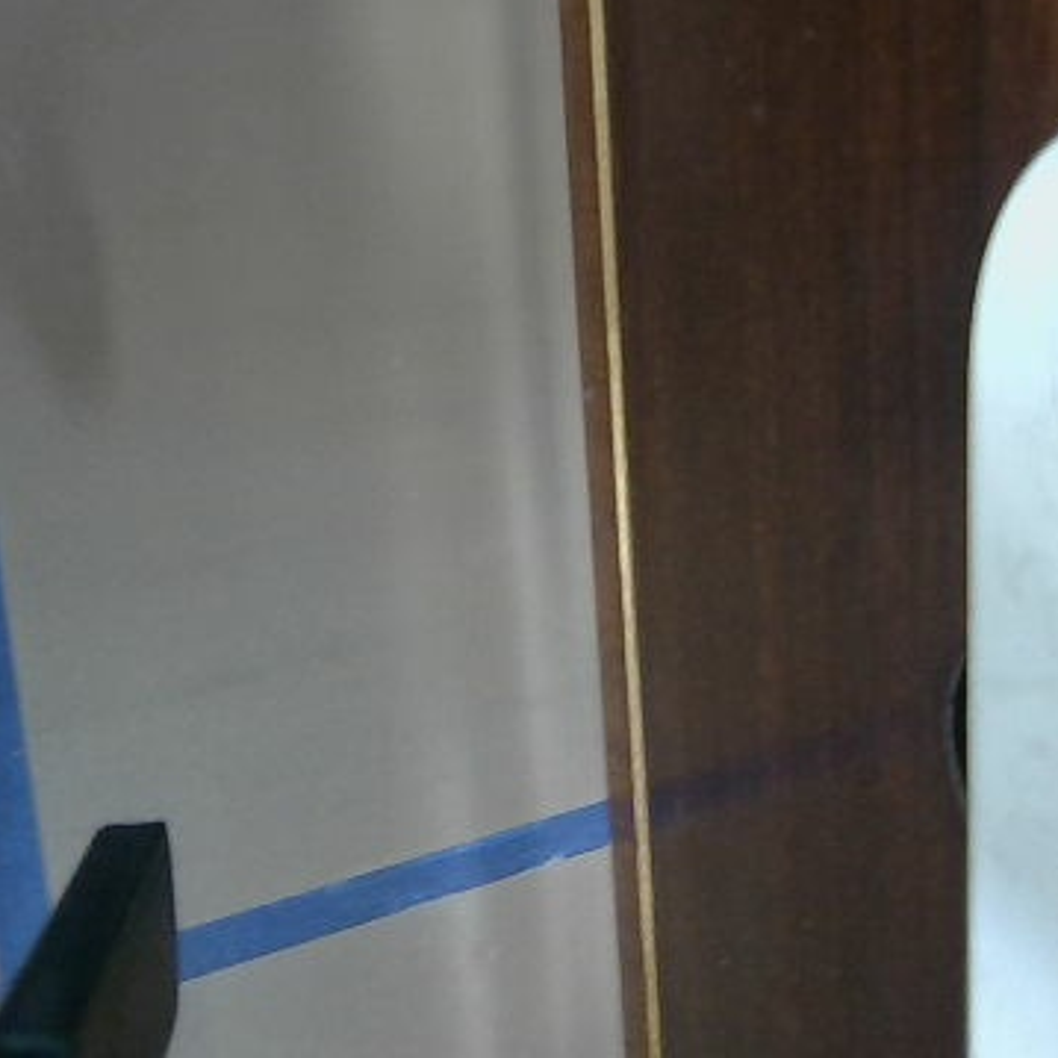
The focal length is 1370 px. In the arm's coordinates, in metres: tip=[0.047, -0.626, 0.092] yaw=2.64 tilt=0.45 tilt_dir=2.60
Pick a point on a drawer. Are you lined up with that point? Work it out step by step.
Drawer: pixel (817, 319)
Spot straight below the gripper: (317, 616)
Error right in the image: about 0.053 m
Error up in the image: about 0.058 m
Image right, in the arm's axes = (cos(yaw), sin(yaw)) = (cos(2.64), sin(2.64)) = (-0.877, 0.481)
Image up, in the arm's axes = (-sin(yaw), cos(yaw)) = (-0.481, -0.877)
Move = error right * image right + error up * image up = 0.053 * (-0.877, 0.481) + 0.058 * (-0.481, -0.877) = (-0.074, -0.025) m
Goal = tip + move = (0.047, -0.626) + (-0.074, -0.025) = (-0.027, -0.651) m
Length of the move = sqrt((-0.074)^2 + (-0.025)^2) = 0.078 m
Lined up (within 0.02 m)? 0.078 >= 0.02, so no
